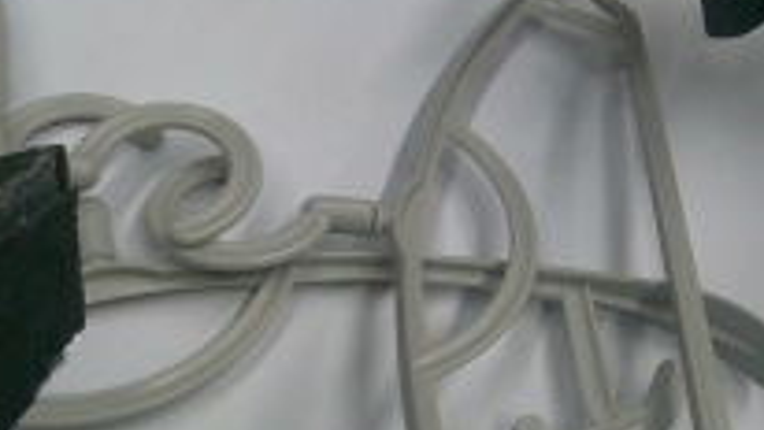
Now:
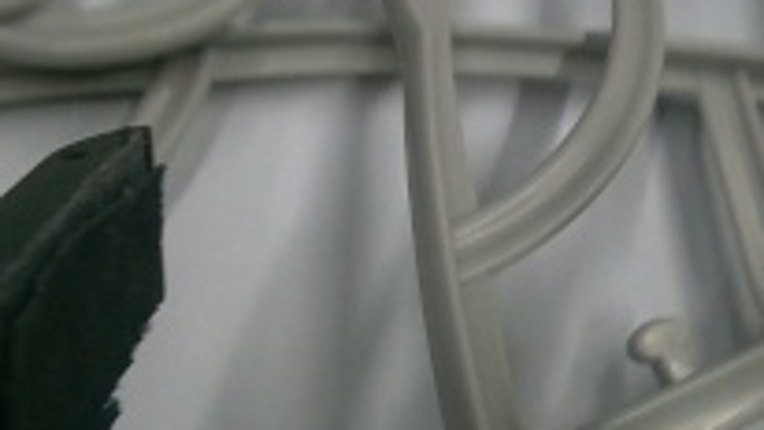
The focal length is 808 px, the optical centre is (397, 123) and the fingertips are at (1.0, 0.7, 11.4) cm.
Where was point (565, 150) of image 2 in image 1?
[480, 318]
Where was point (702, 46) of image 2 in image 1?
[564, 269]
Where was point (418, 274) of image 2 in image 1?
[400, 385]
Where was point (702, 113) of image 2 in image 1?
[564, 307]
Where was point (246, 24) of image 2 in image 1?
[313, 252]
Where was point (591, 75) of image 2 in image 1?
[499, 283]
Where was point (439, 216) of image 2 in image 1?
[411, 352]
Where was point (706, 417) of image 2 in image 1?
out of view
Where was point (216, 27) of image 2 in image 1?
[297, 253]
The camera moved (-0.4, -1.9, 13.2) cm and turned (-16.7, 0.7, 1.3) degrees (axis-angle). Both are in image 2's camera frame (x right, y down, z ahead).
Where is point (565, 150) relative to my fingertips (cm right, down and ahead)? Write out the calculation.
In image 1: (480, 318)
Lens distortion: small
Without the rotation = (480, 318) rotated by (16.7, -0.7, -1.3) degrees = (470, 77)
Disparity in x = 470 - 565 = -95 px
Pixels from centre = 470 - 397 = 73 px
Depth = (focal length × move right - pixels from centre × move ahead) / disparity = (808 × (-0.4) - 73 × 13.2) / (-95) = (-323.2 - 963.6) / (-95) = -1286.8 / (-95) = 13.5 cm
Right of the camera = (x - centre x) × depth / focal length = (565 - 397) × 13.5 / 808 = 2.8 cm
Down from the camera = (y - centre y) × depth / focal length = (150 - 123) × 13.5 / 808 = 0.5 cm
Offset = (right, down, depth) - fingertips = (2.8, 0.5, 13.5) - (1.0, 0.7, 11.4) = (1.8, -0.2, 2.1) cm
Between the fingers? no
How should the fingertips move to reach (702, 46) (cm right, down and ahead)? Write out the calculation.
In image 1: (564, 269)
Lens distortion: small
Without the rotation = (564, 269) rotated by (16.7, -0.7, -1.3) degrees = (553, 28)
Disparity in x = 553 - 702 = -149 px
Pixels from centre = 553 - 397 = 156 px
Depth = (focal length × move right - pixels from centre × move ahead) / disparity = (808 × (-0.4) - 156 × 13.2) / (-149) = (-323.2 - 2059.2) / (-149) = -2382.4 / (-149) = 16.0 cm
Right of the camera = (x - centre x) × depth / focal length = (702 - 397) × 16.0 / 808 = 6.0 cm
Down from the camera = (y - centre y) × depth / focal length = (46 - 123) × 16.0 / 808 = -1.5 cm
Offset = (right, down, depth) - fingertips = (6.0, -1.5, 16.0) - (1.0, 0.7, 11.4) = (5.0, -2.2, 4.6) cm
Between the fingers? no
